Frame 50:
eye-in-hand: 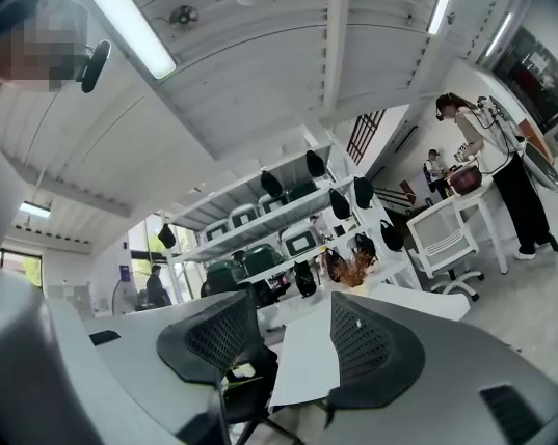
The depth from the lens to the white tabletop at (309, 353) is 0.51 meters.
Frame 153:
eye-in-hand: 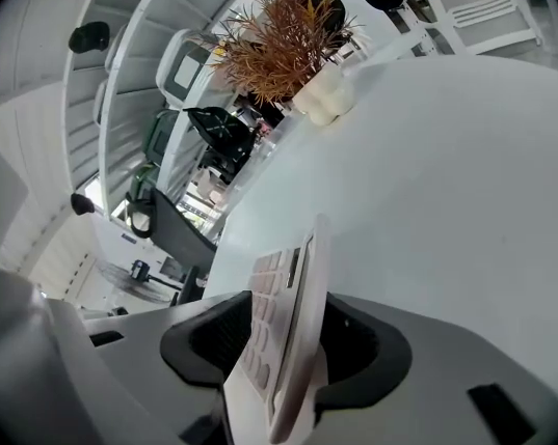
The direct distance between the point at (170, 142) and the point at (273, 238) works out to 0.66 meters.
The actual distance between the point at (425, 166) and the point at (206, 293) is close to 0.47 meters.
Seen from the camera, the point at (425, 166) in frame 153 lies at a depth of 0.08 meters.
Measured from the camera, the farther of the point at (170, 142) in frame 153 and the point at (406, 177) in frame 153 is the point at (170, 142) in frame 153.
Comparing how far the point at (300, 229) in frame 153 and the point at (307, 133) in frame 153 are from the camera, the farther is the point at (307, 133) in frame 153.
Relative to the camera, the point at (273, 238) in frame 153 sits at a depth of 0.22 meters.
